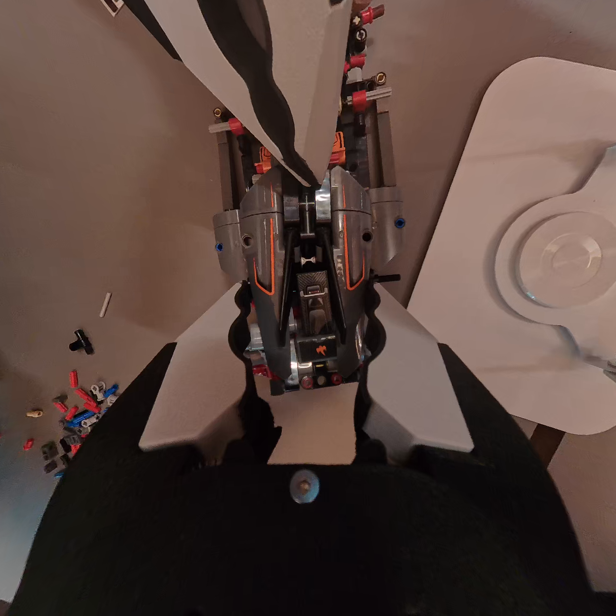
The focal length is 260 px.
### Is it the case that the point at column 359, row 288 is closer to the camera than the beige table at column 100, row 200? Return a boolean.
True

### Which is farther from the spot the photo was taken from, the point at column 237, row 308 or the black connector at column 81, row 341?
The black connector at column 81, row 341.

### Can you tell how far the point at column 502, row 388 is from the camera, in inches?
7.6 inches.

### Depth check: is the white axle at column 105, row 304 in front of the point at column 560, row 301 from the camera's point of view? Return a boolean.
False

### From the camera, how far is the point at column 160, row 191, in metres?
0.209 metres.

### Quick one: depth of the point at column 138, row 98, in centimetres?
20.0 centimetres.

